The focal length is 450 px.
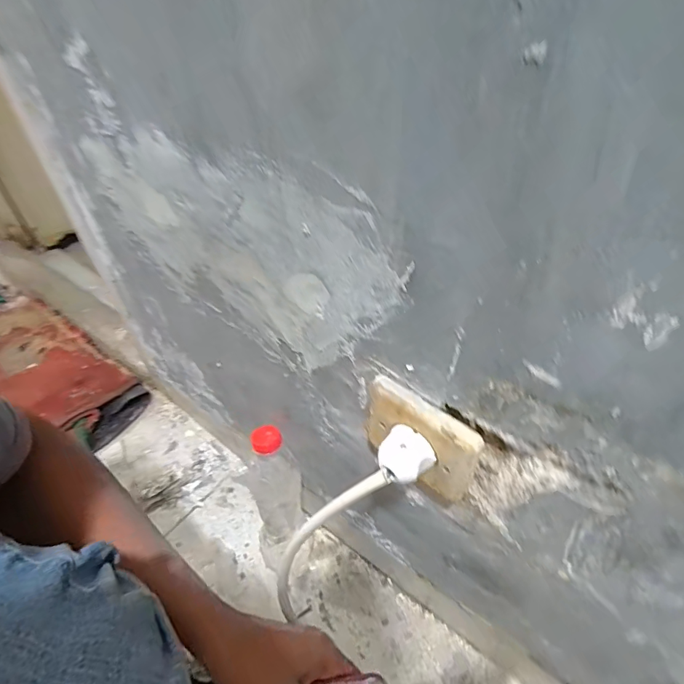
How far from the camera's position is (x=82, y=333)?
0.837 m

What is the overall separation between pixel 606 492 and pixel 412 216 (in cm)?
17.5

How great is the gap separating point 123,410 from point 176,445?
119 millimetres

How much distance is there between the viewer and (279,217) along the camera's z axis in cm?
26.8

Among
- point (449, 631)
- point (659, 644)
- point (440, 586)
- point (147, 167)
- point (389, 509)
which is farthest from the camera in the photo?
point (449, 631)

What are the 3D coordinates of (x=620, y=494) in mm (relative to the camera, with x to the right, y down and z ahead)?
(142, 78, 228)

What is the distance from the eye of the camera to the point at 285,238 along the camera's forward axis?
27.8 centimetres

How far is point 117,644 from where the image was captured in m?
0.186

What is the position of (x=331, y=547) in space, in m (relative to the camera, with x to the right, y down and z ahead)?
(-0.014, 0.277, 0.602)

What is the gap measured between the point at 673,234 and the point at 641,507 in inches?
5.87

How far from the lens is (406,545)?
46.0 cm

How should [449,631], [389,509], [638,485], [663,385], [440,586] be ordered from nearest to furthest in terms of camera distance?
[663,385]
[638,485]
[389,509]
[440,586]
[449,631]

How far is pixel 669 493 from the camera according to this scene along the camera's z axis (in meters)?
0.207

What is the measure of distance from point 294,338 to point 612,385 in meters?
0.222

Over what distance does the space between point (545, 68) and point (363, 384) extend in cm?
22.3

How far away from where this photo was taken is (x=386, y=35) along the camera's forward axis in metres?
0.165

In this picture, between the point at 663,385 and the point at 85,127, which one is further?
the point at 85,127

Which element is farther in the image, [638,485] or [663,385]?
[638,485]

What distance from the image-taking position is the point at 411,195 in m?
0.199

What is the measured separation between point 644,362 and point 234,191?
23.9cm

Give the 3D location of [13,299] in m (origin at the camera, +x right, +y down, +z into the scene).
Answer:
(-0.675, -0.087, 0.919)

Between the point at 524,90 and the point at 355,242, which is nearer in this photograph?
the point at 524,90

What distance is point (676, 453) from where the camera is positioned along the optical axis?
191mm
